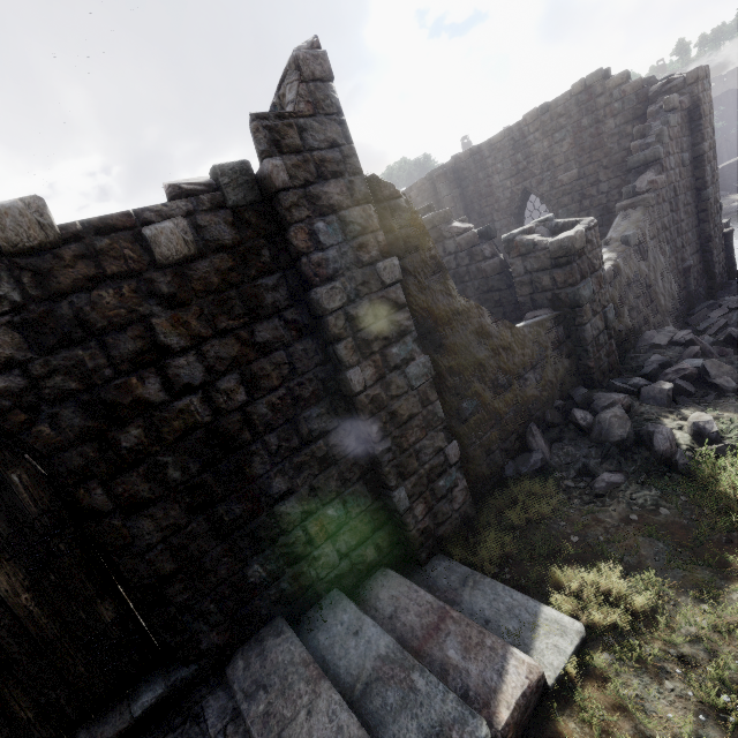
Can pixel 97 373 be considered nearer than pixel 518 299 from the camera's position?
Yes

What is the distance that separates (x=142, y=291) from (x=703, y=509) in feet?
23.4

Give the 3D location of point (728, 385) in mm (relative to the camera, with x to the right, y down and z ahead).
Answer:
(7206, 335, 7402)

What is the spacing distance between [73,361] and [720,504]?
24.9ft

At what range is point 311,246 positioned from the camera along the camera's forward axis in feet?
14.1

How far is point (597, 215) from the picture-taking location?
15.3 meters

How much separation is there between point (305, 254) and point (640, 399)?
6.98 m

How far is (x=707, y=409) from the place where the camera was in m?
6.89

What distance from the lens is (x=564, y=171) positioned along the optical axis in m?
15.6

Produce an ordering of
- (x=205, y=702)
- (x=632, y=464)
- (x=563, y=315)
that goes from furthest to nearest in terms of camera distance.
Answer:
(x=563, y=315) → (x=632, y=464) → (x=205, y=702)

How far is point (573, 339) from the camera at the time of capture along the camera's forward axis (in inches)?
314

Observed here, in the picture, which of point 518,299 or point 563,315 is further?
point 518,299

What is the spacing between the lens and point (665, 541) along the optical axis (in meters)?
4.64

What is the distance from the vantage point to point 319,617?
4496 millimetres

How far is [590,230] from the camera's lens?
25.4 feet

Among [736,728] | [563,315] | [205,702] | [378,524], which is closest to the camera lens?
[736,728]

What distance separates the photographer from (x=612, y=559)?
4566mm

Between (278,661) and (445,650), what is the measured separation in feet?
5.73

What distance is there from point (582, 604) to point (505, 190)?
18.2 meters

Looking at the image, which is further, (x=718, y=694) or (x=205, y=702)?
(x=205, y=702)

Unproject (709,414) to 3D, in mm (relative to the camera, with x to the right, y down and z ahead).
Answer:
(5775, 772, 6254)

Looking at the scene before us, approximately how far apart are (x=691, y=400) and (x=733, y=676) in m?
5.71

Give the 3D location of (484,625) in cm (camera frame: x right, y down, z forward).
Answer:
(131, 290, 417)
